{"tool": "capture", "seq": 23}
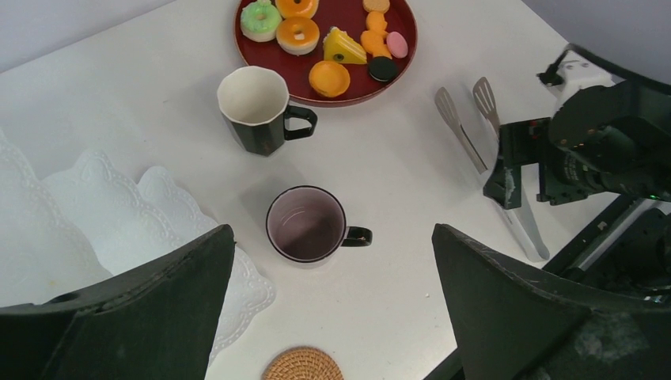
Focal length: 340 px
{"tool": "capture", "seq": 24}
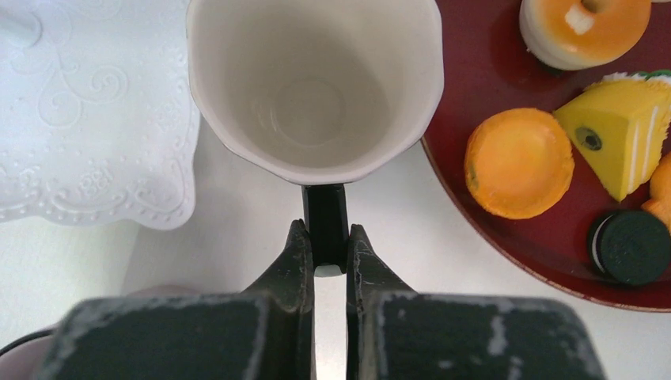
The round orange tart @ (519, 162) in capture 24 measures 6 cm across.
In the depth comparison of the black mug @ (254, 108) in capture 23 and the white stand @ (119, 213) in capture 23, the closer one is the white stand.
